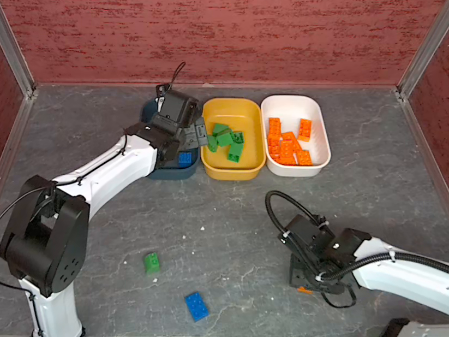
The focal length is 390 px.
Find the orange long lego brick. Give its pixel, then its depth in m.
(303, 158), 1.046 m
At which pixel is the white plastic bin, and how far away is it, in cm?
(291, 110), 112.5 cm
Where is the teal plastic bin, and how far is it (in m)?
(173, 164), 1.020 m
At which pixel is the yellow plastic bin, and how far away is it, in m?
(243, 116), 1.139 m
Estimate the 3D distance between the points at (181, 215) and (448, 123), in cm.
75.9
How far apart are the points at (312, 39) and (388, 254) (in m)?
0.70
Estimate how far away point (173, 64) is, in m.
1.20
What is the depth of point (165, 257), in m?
0.90
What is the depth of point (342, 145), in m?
1.11
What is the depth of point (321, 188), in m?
1.02
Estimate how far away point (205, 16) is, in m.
1.06
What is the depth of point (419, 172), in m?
1.05
